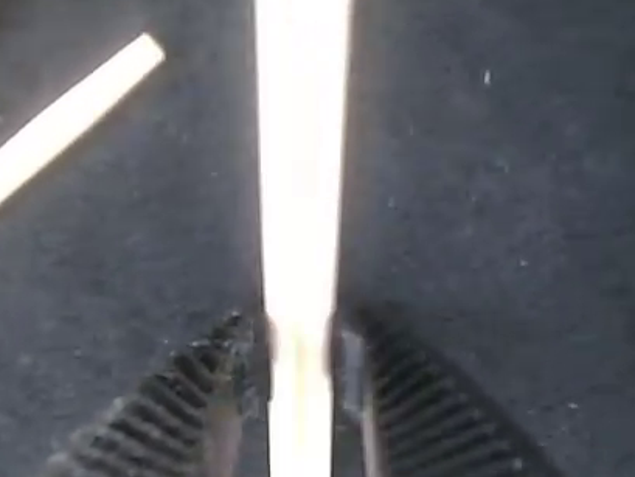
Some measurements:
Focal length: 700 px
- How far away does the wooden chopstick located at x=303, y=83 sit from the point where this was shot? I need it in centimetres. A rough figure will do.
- approximately 10 cm
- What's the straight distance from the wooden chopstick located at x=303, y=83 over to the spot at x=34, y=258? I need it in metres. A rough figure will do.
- approximately 0.06 m
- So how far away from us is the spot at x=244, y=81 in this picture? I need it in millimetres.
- approximately 106 mm
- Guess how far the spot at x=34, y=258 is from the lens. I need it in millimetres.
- approximately 122 mm
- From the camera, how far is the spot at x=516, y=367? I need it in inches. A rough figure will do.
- approximately 5 in
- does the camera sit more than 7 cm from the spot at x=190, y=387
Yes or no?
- yes
